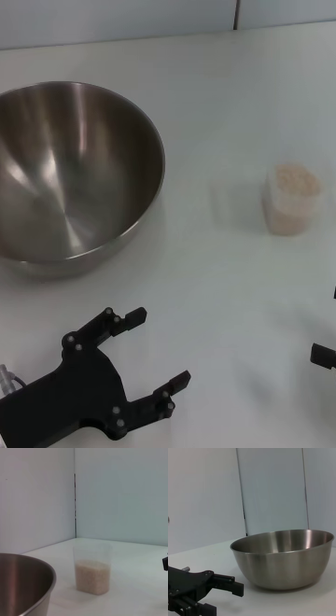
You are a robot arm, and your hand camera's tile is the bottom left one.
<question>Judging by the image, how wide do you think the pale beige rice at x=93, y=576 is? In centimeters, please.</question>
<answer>Somewhere near 5.9 centimeters.</answer>
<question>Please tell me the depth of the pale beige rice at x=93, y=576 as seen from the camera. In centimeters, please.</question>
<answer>It's 35.6 centimeters away.</answer>
